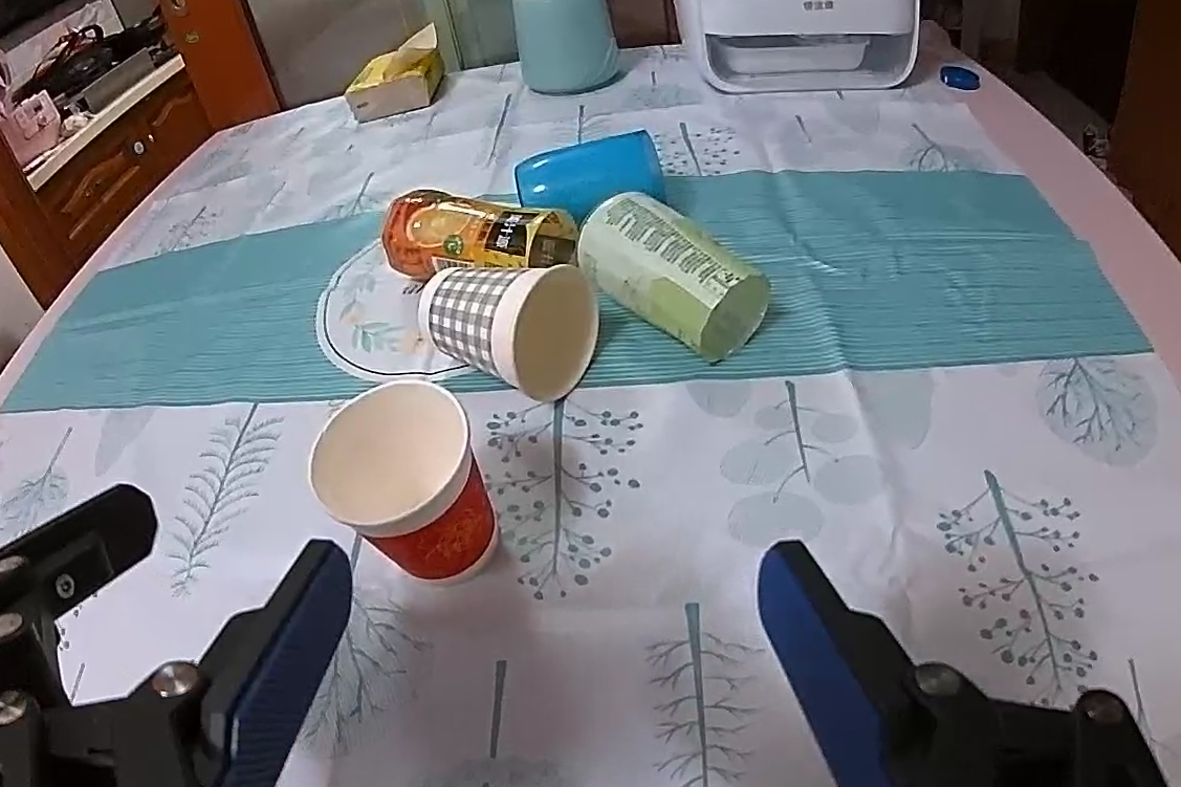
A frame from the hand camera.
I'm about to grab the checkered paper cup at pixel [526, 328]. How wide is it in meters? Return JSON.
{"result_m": 0.059}

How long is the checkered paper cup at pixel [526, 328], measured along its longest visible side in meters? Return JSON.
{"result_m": 0.096}

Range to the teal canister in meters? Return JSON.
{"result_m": 0.623}

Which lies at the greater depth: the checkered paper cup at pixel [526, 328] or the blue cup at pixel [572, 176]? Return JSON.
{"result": "blue cup"}

